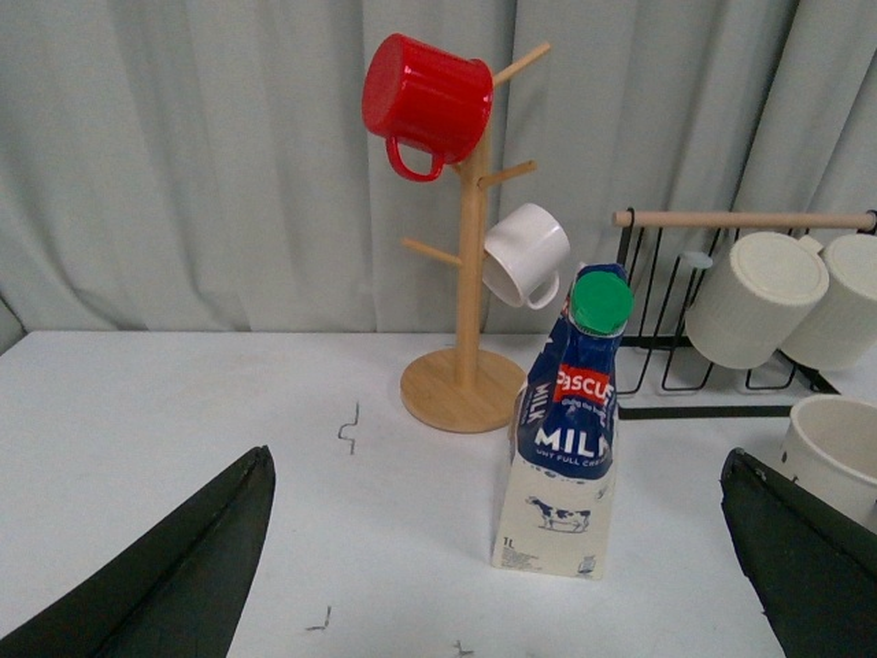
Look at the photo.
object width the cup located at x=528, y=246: 0.086m.
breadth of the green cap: 0.029m.
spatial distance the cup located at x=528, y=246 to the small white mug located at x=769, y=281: 0.188m.
